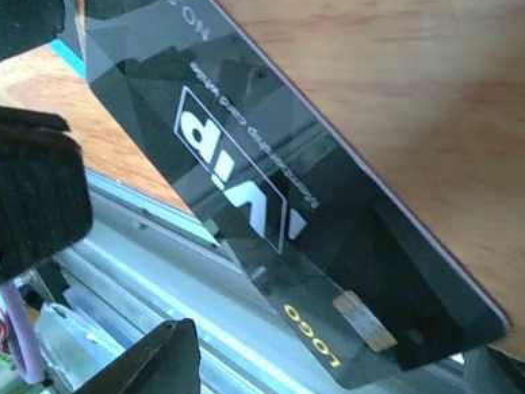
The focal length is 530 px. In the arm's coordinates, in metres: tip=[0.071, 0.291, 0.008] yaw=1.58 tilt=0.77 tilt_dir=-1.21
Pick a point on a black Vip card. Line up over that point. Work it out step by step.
Black Vip card: pixel (367, 287)
Where the gripper would land: (340, 341)
Error right in the picture ~ 0.005 m
Error up in the picture ~ 0.021 m
Picture right, in the arm's axes = (cos(yaw), sin(yaw)) = (cos(1.58), sin(1.58)) = (-0.009, 1.000)
Picture up, in the arm's axes = (-sin(yaw), cos(yaw)) = (-1.000, -0.009)
Move = error right * picture right + error up * picture up = 0.005 * (-0.009, 1.000) + 0.021 * (-1.000, -0.009) = (-0.021, 0.005) m
Target = tip + move = (0.071, 0.291) + (-0.021, 0.005) = (0.050, 0.296) m
Distance to move = sqrt((-0.021)**2 + 0.005**2) = 0.022 m
Lined up to begin with (within 0.02 m)? 0.022 >= 0.02, so no
